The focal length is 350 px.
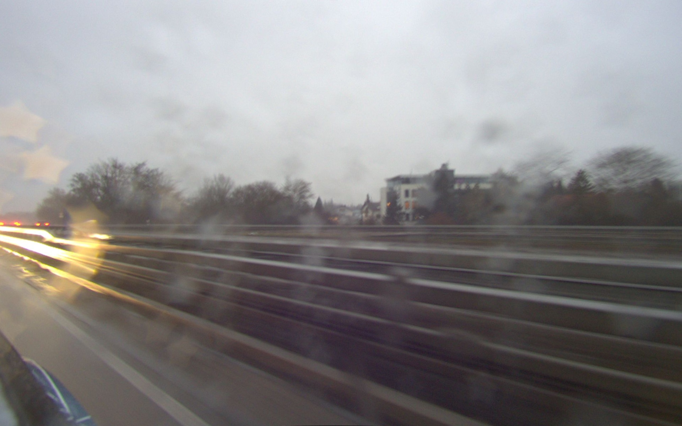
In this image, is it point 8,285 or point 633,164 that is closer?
point 8,285

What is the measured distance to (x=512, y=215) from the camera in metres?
37.7

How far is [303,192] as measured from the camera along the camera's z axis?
198 feet

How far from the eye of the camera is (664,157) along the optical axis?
31.4 m

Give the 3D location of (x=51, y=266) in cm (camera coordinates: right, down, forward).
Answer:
(-864, 163, 1078)

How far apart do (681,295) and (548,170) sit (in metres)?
36.7

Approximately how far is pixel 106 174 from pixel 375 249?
6937 centimetres

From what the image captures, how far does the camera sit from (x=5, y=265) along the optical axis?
506 inches

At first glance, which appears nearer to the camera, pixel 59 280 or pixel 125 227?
pixel 59 280

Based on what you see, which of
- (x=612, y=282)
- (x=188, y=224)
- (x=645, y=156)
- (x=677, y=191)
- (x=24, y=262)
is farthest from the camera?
(x=188, y=224)

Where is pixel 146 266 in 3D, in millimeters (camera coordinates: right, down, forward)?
(-5201, 1471, 9750)

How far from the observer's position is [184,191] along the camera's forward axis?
160 feet

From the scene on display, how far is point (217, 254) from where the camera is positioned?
24.4 ft

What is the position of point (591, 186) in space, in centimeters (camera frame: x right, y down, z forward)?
(2500, -238, 3468)

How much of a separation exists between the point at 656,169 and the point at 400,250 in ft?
129

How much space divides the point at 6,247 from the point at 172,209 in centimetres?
2807

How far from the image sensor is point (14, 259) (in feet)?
47.5

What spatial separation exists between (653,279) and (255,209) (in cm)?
7194

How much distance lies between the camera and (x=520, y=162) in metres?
33.4

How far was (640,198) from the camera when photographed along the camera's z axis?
2857 cm

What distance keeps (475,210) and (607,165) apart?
146ft

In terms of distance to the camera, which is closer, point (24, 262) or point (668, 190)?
point (24, 262)

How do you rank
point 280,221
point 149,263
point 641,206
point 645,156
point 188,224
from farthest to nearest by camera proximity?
point 280,221 > point 188,224 > point 645,156 > point 641,206 > point 149,263
